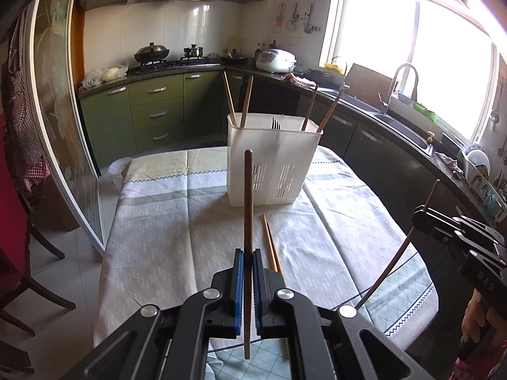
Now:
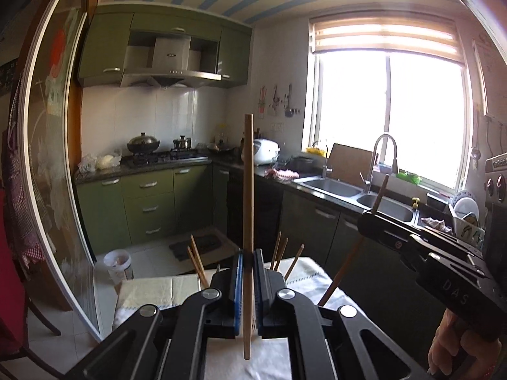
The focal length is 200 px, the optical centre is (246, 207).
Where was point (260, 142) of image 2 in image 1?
[276, 51]
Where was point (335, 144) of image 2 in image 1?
[354, 64]
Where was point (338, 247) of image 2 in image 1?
[352, 156]
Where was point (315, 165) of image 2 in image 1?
[332, 80]
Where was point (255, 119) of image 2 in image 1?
[272, 33]
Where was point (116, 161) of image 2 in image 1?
[123, 71]
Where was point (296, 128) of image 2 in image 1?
[315, 44]
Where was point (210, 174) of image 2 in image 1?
[222, 80]
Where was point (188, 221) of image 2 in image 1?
[197, 126]
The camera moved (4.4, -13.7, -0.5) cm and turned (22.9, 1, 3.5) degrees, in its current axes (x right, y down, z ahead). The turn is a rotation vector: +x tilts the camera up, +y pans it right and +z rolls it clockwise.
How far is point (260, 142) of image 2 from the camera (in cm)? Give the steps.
In image 1: (276, 51)
Lens distortion: too large to triangulate
Depth by eye: about 161.9 cm
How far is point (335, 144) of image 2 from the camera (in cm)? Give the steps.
In image 1: (354, 64)
Lens distortion: too large to triangulate
Depth by eye: about 145.1 cm
